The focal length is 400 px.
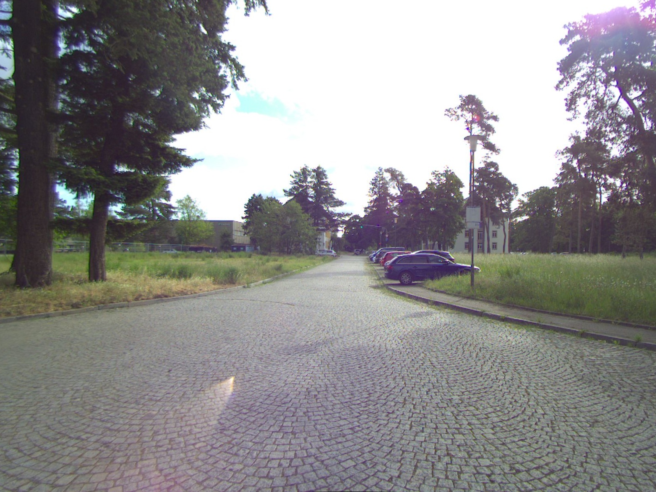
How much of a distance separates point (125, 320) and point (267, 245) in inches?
2570

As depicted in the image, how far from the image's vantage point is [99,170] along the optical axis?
13036mm

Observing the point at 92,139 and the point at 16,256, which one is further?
the point at 92,139

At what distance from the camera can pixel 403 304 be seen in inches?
443

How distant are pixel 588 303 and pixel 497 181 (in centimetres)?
7024

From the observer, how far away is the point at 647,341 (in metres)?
6.85

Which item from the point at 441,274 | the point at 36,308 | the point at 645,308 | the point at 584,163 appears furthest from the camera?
the point at 584,163

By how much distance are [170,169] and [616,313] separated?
13.3 metres

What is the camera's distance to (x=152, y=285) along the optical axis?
13.4 m

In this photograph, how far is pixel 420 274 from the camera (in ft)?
61.3

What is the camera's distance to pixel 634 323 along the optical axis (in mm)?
8098

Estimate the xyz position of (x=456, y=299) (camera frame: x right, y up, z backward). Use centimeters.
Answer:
(400, -159, -1227)

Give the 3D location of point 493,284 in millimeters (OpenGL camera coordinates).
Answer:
(5307, -1190, -12569)

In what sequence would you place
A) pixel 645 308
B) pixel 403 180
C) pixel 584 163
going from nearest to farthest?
pixel 645 308 → pixel 584 163 → pixel 403 180

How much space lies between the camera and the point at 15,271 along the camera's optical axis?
11.2 m

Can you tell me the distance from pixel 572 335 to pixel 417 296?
6.07 metres

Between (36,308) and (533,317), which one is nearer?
(533,317)

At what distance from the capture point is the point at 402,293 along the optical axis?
14641mm

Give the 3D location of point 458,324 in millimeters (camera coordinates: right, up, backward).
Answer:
(2747, -1592, -8323)

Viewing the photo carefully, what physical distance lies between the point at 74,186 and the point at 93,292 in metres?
3.11

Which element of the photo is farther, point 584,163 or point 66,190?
point 584,163

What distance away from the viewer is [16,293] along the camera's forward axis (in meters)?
10.5

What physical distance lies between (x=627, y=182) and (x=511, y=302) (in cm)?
2521
